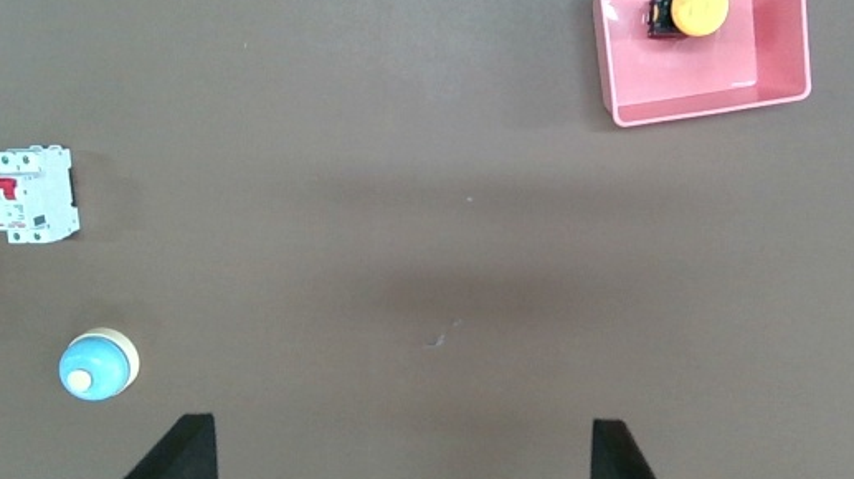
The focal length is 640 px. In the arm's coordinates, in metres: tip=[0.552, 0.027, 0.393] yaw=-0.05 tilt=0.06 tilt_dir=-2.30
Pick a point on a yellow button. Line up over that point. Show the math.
Yellow button: at (699, 5)
Where the gripper would land: (453, 195)
Offset right in the image ~ 0.176 m
Offset up in the image ~ 0.146 m
Image right, in the arm's axes = (cos(yaw), sin(yaw)) = (cos(-0.05), sin(-0.05)) = (0.999, -0.050)
Image up, in the arm's axes = (-sin(yaw), cos(yaw)) = (0.050, 0.999)
Move = offset right * image right + offset up * image up = 0.176 * (0.999, -0.050) + 0.146 * (0.050, 0.999) = (0.183, 0.137) m
New position = tip + move = (0.552, 0.027) + (0.183, 0.137) = (0.735, 0.164) m
Distance to move = sqrt(0.183**2 + 0.137**2) = 0.229 m
Lined up before moving (within 0.02 m)? 0.229 >= 0.02, so no
